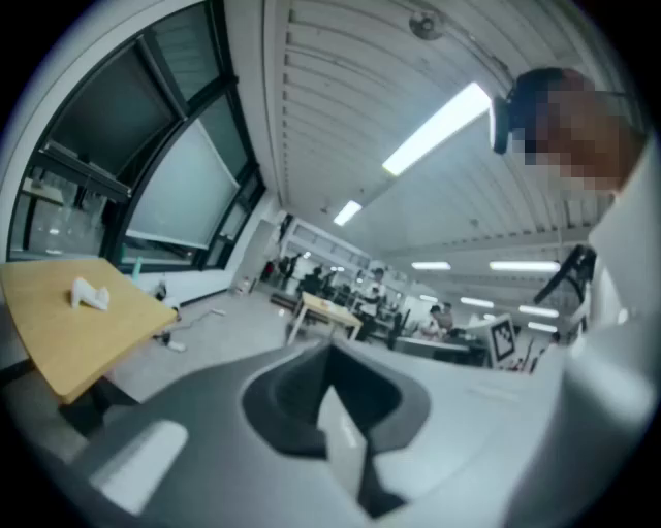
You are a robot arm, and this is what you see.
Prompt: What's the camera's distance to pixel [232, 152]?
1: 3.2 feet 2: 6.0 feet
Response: 2

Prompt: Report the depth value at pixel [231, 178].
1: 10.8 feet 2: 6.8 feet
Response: 2

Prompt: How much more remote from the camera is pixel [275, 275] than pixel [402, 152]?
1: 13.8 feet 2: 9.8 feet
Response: 1

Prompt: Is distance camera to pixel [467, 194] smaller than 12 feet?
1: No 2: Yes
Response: 2

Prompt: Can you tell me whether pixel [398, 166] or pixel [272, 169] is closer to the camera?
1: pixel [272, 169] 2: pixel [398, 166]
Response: 2

